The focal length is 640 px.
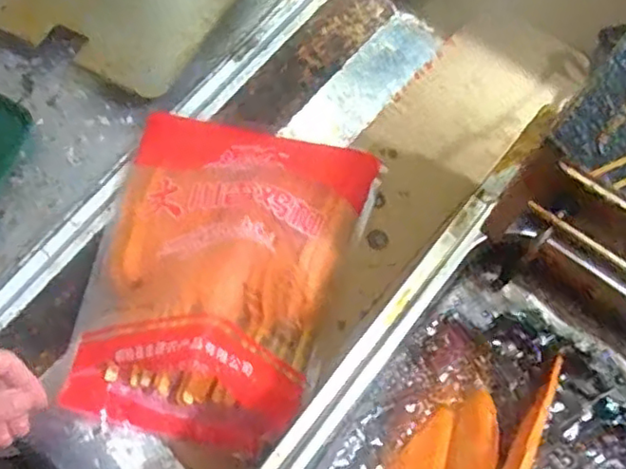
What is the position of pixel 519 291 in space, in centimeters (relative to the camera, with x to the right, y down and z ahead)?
(17.2, 4.8, 55.0)

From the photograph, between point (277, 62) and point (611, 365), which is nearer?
point (611, 365)

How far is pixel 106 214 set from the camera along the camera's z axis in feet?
2.181

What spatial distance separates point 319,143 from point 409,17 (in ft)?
0.708

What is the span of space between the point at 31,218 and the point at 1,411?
26.1 centimetres

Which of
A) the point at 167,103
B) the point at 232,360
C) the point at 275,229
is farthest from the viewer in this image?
the point at 167,103

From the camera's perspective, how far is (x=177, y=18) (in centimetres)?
75.4

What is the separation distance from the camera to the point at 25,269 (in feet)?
2.121

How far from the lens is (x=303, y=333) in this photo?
585 mm

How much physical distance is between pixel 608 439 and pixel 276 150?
0.396 meters

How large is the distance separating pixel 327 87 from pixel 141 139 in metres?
0.223

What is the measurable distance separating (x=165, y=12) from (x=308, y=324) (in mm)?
425

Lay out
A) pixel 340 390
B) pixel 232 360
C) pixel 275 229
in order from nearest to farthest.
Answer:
pixel 340 390
pixel 232 360
pixel 275 229

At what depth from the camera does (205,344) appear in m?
0.490

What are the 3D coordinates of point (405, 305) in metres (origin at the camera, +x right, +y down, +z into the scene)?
(0.067, 0.052, 0.473)

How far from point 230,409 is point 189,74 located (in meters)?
0.387

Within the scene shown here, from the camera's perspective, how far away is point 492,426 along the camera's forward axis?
19.19 inches

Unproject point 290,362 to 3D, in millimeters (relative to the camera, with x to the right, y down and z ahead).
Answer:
(-21, 114, 571)

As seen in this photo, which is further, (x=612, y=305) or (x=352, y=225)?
(x=352, y=225)

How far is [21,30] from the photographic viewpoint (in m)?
0.752

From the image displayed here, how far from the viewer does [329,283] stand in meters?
0.618

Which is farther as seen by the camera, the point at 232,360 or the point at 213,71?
the point at 213,71

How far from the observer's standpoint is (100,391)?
58.7 centimetres
